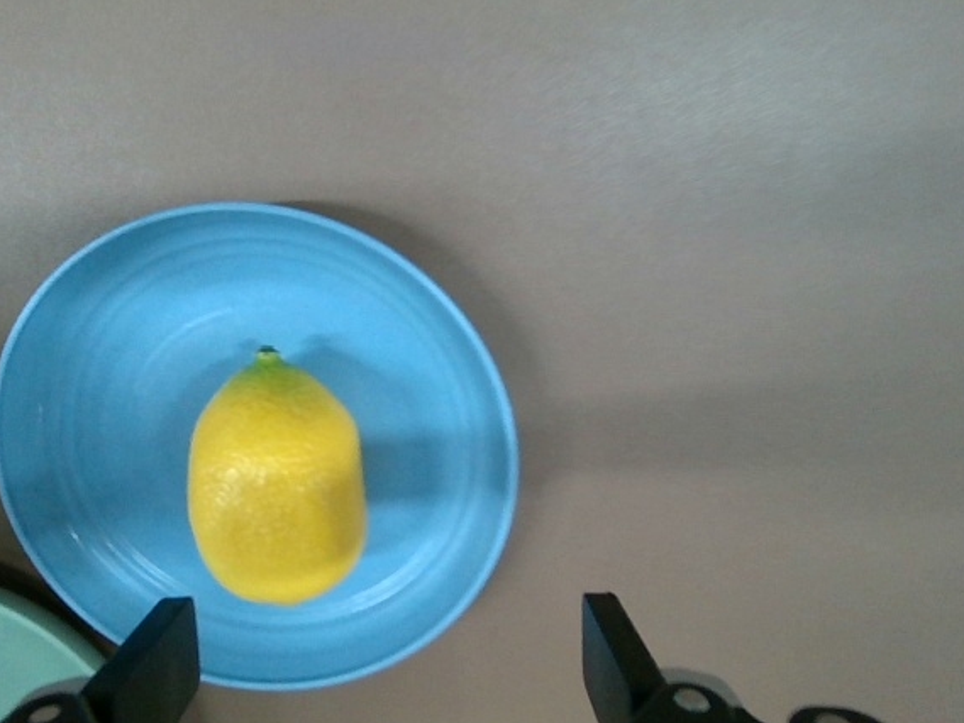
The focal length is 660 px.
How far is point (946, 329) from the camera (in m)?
0.249
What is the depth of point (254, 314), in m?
0.244
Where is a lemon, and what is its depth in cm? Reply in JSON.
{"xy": [278, 498], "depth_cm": 20.5}
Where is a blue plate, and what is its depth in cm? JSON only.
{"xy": [143, 324], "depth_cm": 24.4}
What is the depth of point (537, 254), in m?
0.245
